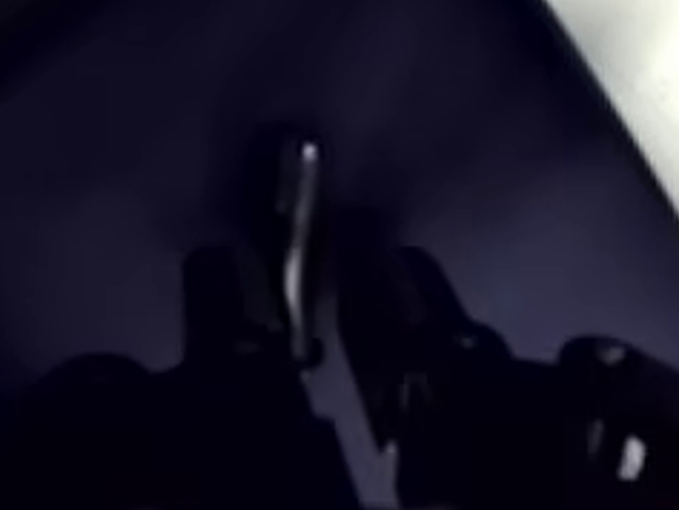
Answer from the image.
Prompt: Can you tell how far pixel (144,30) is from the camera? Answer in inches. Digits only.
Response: 5.9

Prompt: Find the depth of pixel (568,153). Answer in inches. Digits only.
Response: 7.0

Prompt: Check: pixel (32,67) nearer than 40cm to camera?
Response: Yes

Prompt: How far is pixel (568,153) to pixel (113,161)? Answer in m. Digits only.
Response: 0.073

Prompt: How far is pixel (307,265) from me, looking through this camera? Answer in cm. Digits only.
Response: 17.4

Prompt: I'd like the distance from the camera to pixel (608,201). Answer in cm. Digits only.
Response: 18.3

